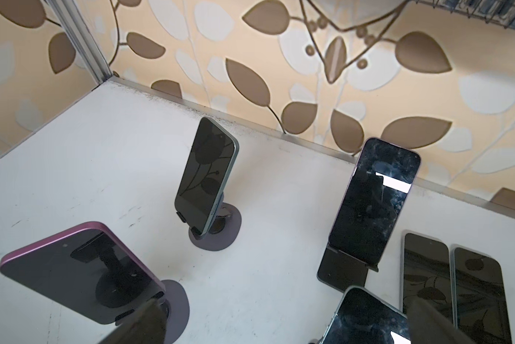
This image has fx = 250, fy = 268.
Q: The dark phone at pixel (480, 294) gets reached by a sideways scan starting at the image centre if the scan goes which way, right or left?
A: right
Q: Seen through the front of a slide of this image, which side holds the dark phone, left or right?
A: right
